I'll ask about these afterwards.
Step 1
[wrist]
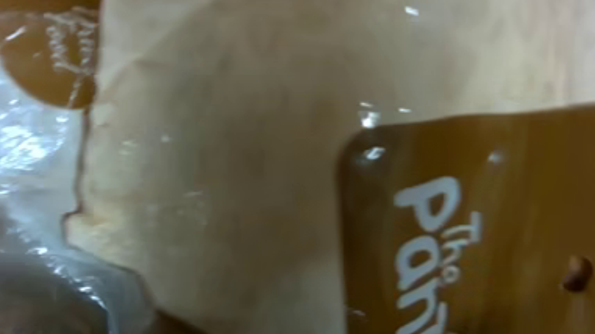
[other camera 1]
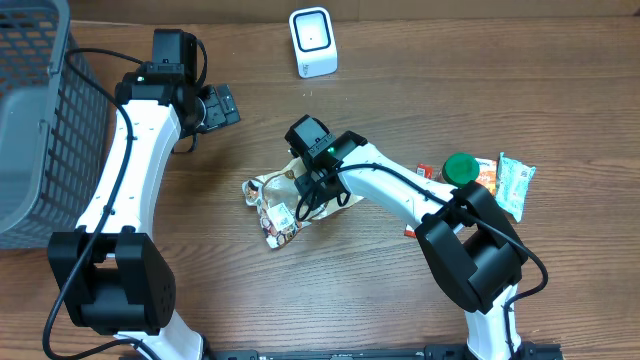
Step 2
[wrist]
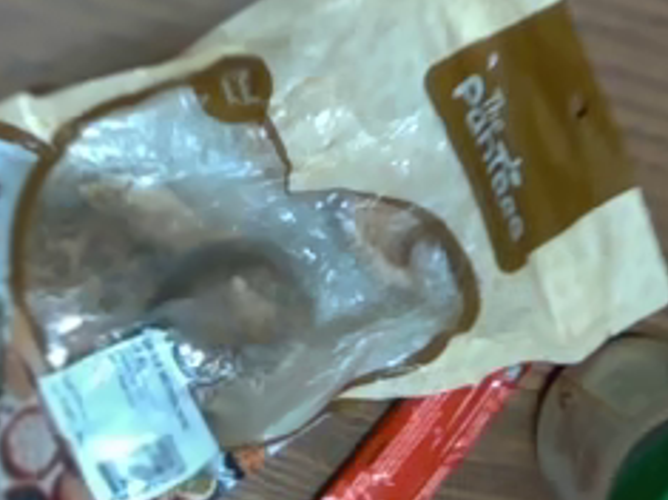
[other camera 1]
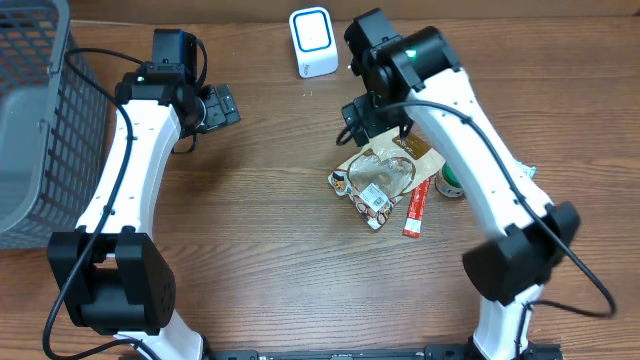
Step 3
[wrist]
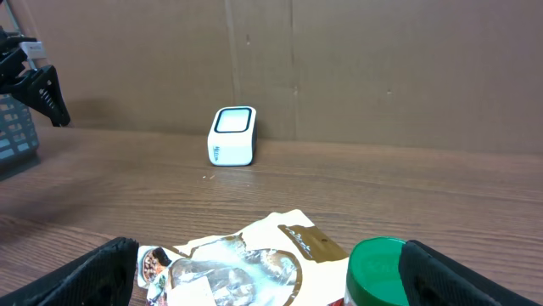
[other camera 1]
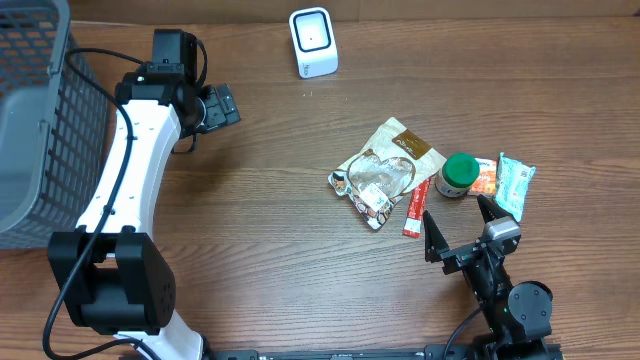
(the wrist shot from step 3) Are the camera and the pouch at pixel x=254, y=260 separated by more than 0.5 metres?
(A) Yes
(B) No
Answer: (B)
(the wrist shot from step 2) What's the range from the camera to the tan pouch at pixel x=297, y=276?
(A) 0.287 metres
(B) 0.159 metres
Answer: (A)
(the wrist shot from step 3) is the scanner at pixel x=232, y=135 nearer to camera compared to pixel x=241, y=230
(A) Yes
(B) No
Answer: (B)
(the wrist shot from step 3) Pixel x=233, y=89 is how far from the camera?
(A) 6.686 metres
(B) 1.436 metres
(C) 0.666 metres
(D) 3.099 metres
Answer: (C)
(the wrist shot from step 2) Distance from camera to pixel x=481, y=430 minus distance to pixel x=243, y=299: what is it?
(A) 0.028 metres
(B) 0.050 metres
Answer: (B)
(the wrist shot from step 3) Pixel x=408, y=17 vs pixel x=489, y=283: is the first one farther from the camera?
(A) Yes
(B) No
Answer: (A)
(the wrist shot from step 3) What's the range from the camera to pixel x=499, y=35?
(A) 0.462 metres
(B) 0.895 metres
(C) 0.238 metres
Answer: (A)
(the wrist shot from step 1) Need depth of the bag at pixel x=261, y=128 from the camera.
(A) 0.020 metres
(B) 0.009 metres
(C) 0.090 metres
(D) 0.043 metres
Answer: (C)
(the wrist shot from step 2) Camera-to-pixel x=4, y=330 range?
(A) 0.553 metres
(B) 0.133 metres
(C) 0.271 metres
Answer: (C)
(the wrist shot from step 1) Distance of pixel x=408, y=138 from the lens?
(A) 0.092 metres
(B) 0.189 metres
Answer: (A)
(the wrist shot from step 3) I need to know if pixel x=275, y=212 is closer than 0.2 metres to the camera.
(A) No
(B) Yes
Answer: (A)
